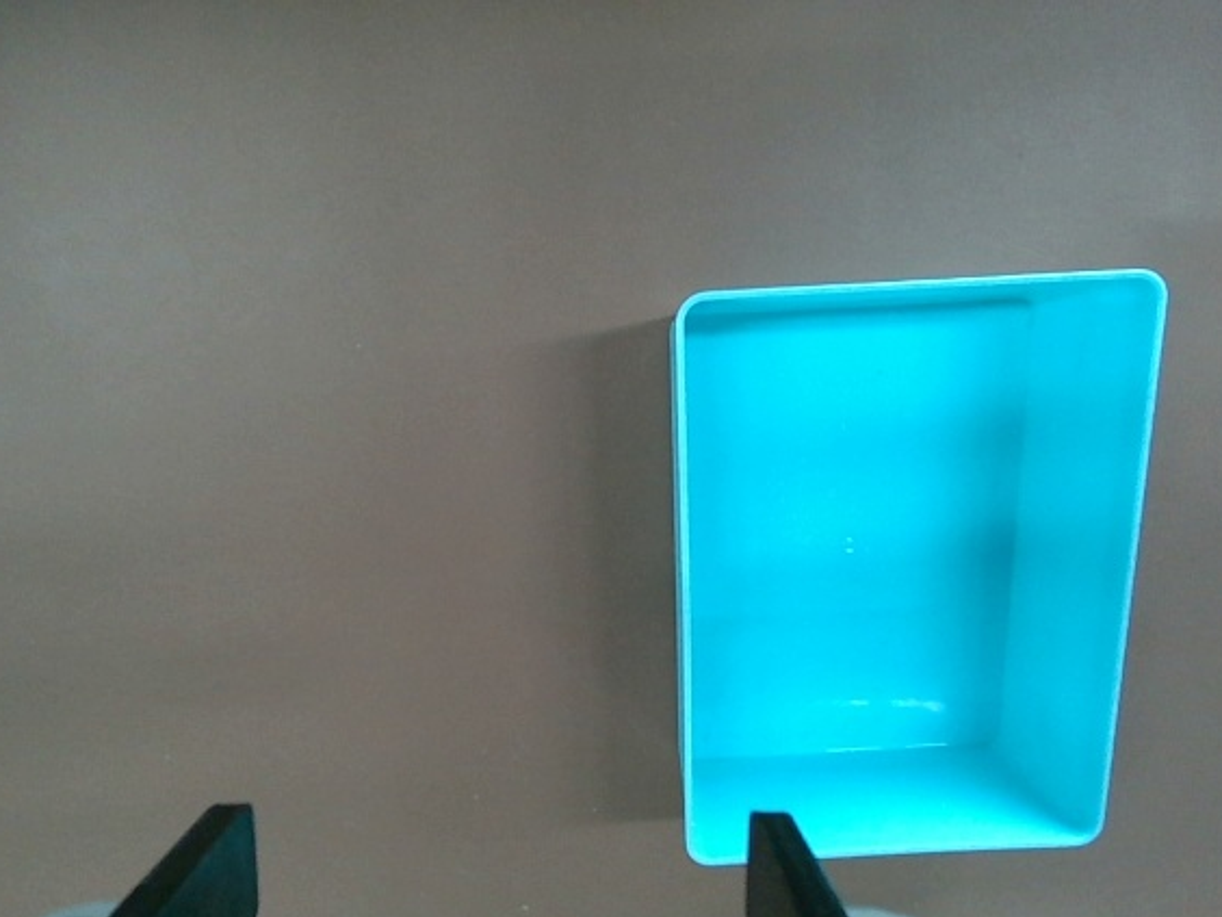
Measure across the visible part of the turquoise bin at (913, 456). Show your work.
Real span ≈ 25.1 cm
Edges: (679, 573), (1134, 562)
Span in the image = √((1134 - 679)² + (573 - 562)²) = 455 px
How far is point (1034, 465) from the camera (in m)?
0.512
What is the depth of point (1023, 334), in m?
0.509
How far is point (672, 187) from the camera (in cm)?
49.0
